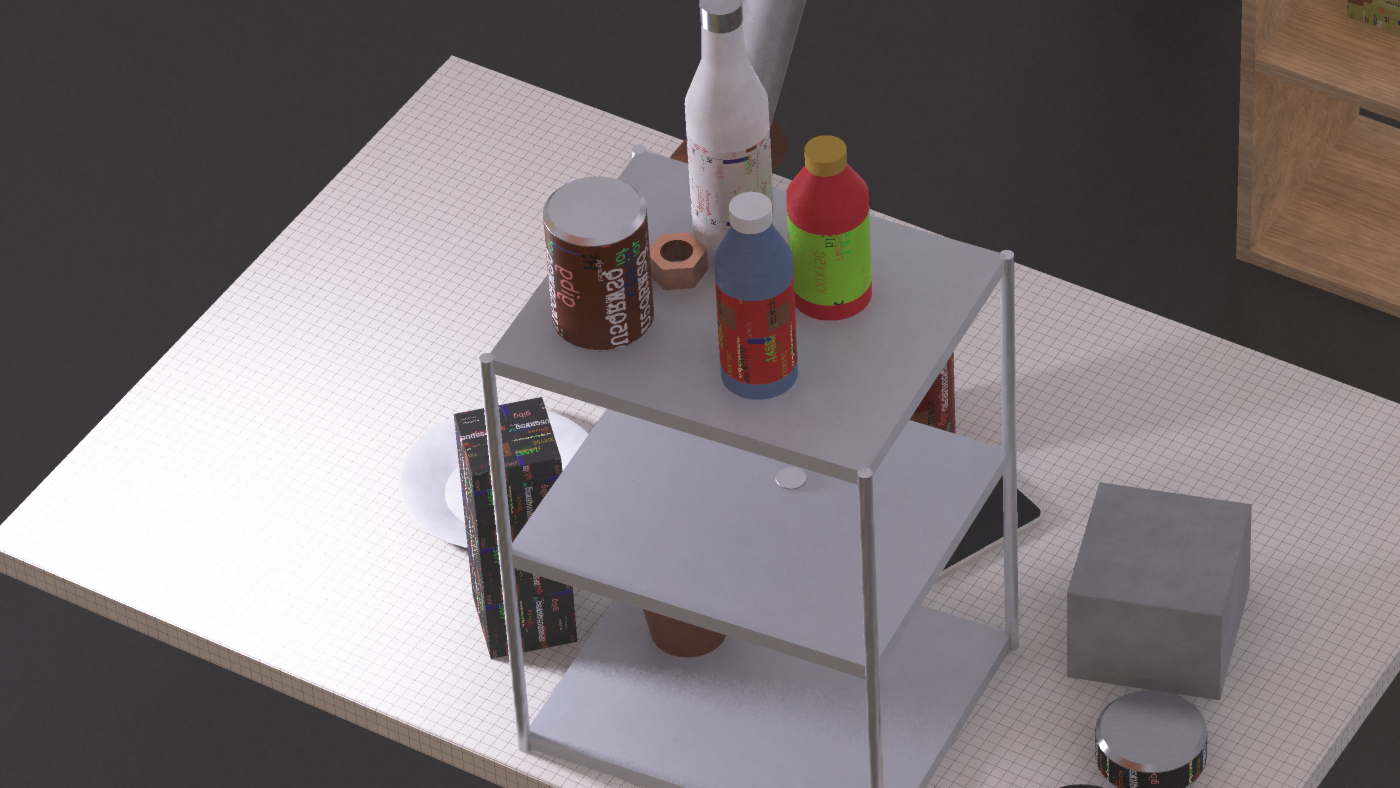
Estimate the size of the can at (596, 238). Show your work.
Actual span ≈ 12.6 cm
Endpoints: (591, 177), (606, 350)
Apparent span = sqrt((606 - 591)^2 + (350 - 177)^2) = 174 px
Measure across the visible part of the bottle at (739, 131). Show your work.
Actual span ≈ 5.9 cm
Endpoints: (687, 135), (769, 130)
Apparent span = sqrt((769 - 687)^2 + (135 - 130)^2) = 82 px
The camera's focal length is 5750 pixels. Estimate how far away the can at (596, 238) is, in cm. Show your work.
Distance = focal length * actual span / apparent span = 5750 * 12.6 / 174 = 416.4 cm
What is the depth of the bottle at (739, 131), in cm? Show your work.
Distance = focal length * actual span / apparent span = 5750 * 5.9 / 82 = 413.7 cm
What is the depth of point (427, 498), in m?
4.617
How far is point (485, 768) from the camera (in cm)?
443.5
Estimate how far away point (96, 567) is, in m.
4.593
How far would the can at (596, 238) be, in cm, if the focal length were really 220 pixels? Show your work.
Distance = focal length * actual span / apparent span = 220 * 12.6 / 174 = 15.9 cm
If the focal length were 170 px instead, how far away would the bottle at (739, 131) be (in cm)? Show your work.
Distance = focal length * actual span / apparent span = 170 * 5.9 / 82 = 12.2 cm
